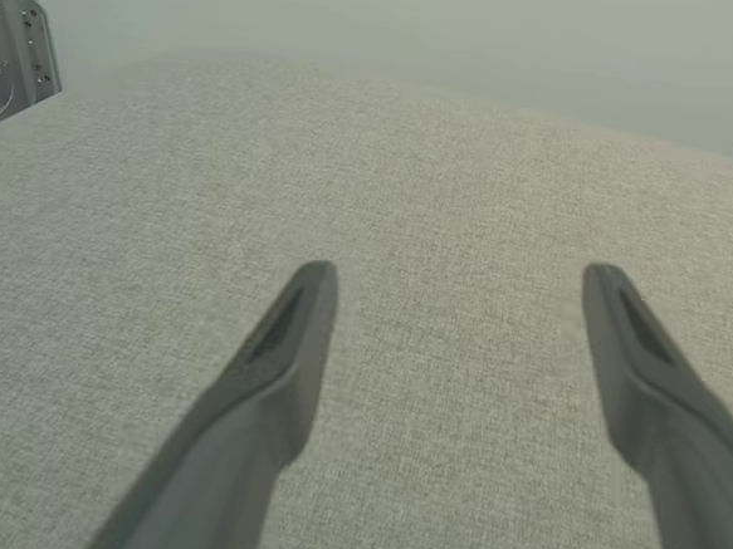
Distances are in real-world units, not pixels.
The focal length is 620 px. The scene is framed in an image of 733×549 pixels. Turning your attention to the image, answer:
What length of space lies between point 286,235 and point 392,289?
6.0 centimetres

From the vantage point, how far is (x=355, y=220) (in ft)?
0.992

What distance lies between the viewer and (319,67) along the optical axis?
1.571 ft

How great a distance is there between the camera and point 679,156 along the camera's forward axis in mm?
407

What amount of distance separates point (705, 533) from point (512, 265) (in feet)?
0.732

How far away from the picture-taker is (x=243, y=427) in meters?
0.075

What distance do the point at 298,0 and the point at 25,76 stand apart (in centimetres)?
44.9

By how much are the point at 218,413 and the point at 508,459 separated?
155mm

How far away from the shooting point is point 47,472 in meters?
0.202

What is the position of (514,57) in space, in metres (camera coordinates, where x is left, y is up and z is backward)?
(-0.185, 0.272, -0.736)

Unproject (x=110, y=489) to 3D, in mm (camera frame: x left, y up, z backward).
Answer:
(78, -66, -199)

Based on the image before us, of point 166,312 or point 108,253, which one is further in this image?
point 108,253

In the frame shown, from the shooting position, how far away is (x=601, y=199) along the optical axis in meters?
0.336

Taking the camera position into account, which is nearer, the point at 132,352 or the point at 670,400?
the point at 670,400

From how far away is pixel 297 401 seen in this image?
84 millimetres

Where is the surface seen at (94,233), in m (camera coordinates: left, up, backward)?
(0.121, 0.019, -0.288)

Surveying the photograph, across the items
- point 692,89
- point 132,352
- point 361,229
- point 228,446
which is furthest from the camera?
point 692,89

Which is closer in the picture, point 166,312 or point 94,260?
point 166,312

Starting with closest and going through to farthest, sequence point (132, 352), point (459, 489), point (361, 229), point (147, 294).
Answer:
point (459, 489) → point (132, 352) → point (147, 294) → point (361, 229)

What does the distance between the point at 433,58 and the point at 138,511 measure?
0.775m

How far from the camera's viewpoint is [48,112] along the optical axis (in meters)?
0.396

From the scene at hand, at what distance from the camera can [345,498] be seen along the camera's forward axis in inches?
7.76

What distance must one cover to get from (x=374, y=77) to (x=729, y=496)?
445mm
